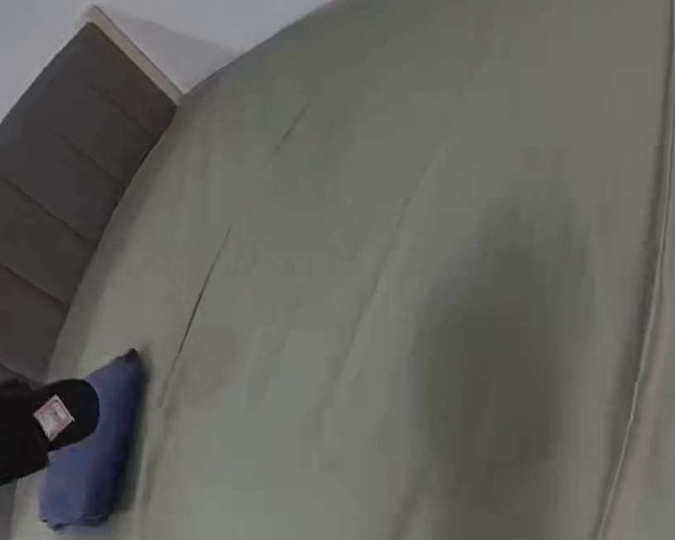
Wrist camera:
Depth of the point at (186, 199) from the viewer? I need it in millimeters. Number only.
773
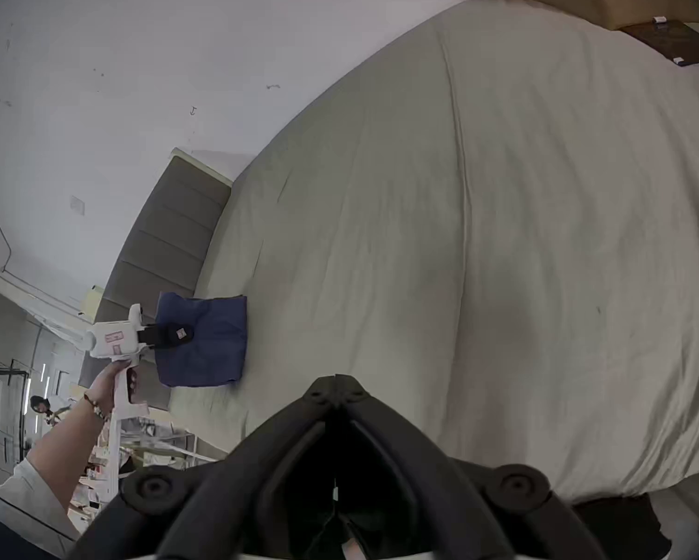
Depth of the point at (185, 165) from the viewer? I need it in millimeters. Number only.
1068
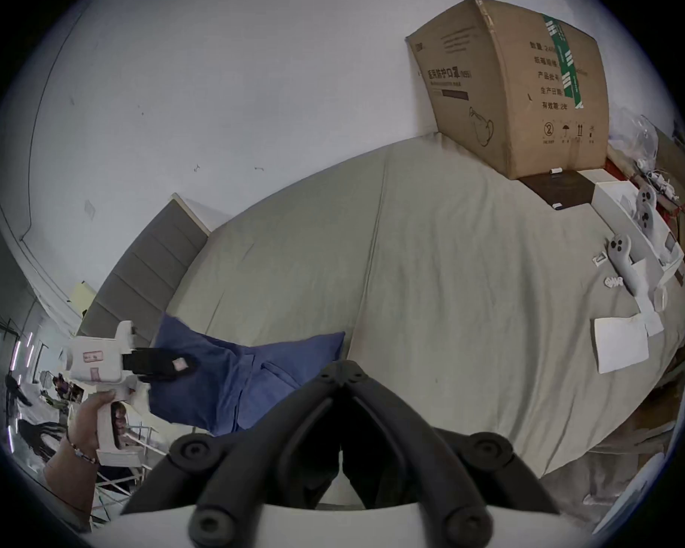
Depth of the point at (277, 188) from the viewer? I need it in millimeters. Number only.
1083
